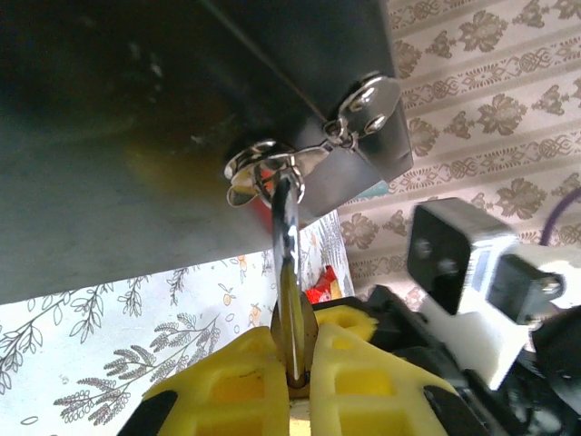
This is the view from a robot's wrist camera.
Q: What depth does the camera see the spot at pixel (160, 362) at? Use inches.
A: 7.0 in.
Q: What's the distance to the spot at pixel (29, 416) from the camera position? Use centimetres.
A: 11.9 cm.
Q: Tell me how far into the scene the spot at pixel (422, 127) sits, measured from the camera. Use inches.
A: 24.2 in.
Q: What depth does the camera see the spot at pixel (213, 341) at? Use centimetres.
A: 22.1 cm.
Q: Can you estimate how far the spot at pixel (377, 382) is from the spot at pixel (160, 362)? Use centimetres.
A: 14.1 cm.
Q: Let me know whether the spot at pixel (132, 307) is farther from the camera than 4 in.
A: Yep.
